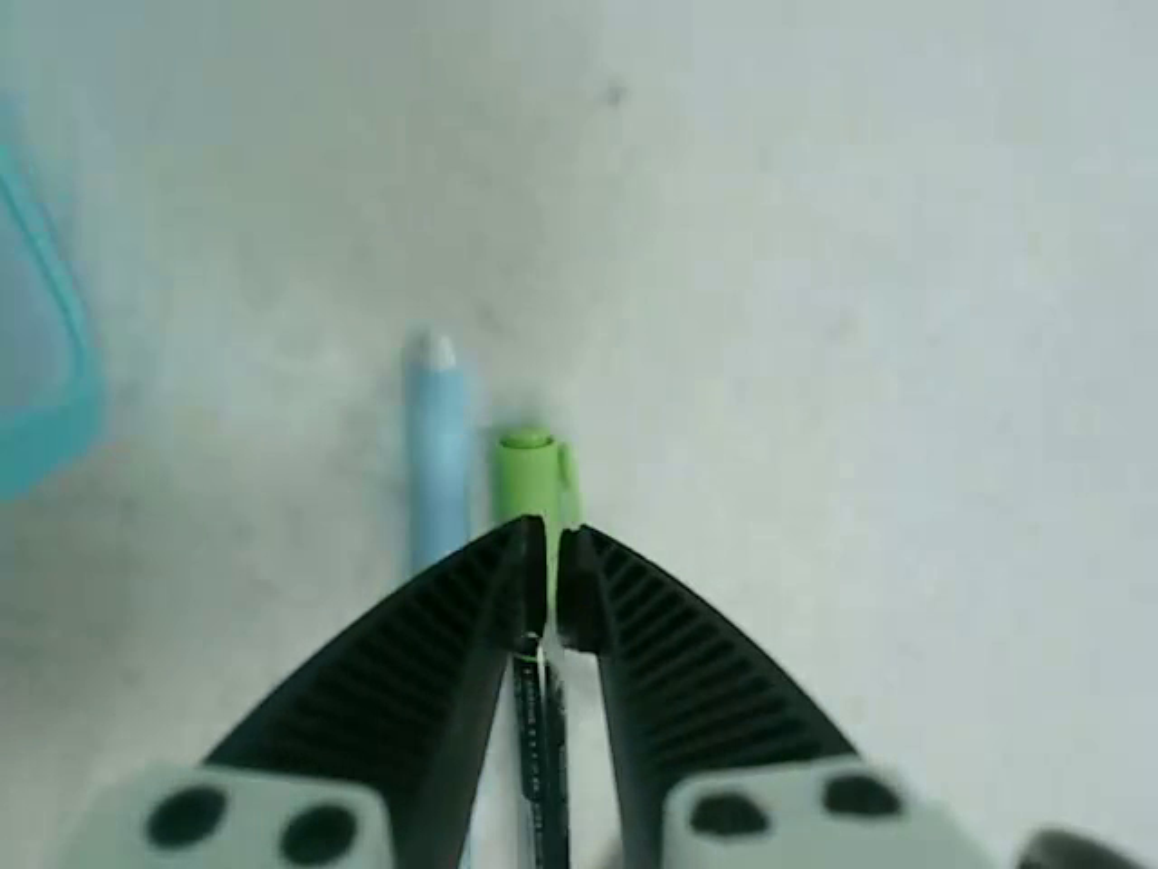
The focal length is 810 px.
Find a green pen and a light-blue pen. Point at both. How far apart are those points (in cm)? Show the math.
Green pen: at (527, 467), depth ≈ 15.1 cm
Light-blue pen: at (436, 462), depth ≈ 15.4 cm
Difference across the image ≈ 1.7 cm
Depth difference = 15.4 − 15.1 = 0.3 cm
Straight-line distance = √(difference across the image² + depth difference²) = √(1.7² + 0.3²) = 1.7 cm
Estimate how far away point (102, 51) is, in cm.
13.3
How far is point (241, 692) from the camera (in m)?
0.167
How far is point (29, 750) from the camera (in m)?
0.168
